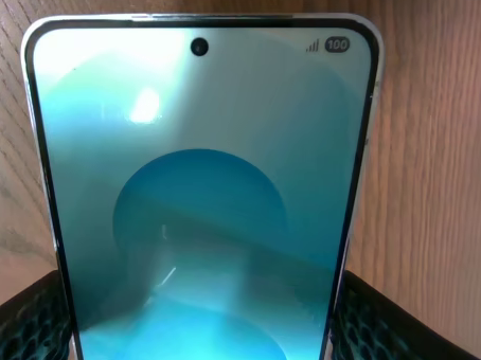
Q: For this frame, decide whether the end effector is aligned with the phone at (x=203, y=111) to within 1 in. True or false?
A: false
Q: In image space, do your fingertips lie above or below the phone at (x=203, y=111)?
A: below
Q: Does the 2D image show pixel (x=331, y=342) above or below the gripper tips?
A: below
